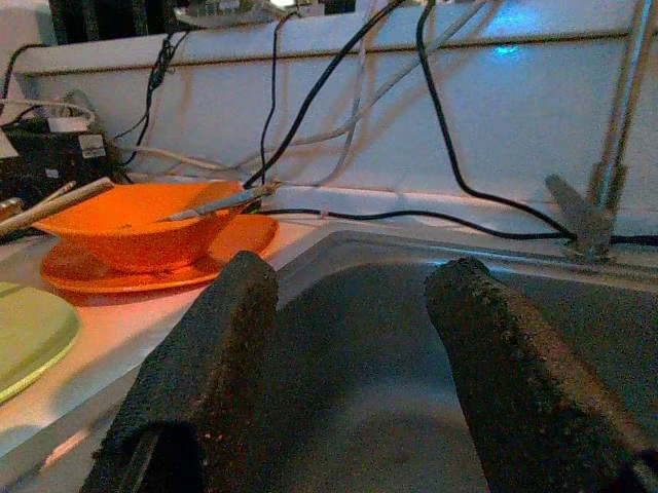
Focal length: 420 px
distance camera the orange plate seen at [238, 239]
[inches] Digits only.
15.8
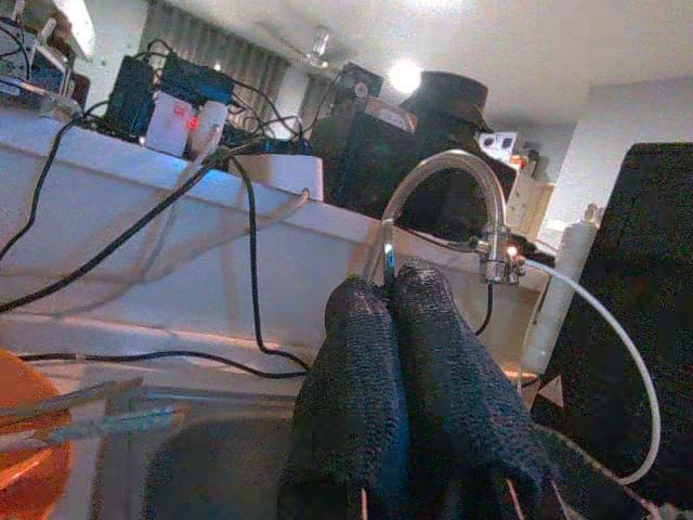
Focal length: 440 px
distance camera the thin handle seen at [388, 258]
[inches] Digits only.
4.2
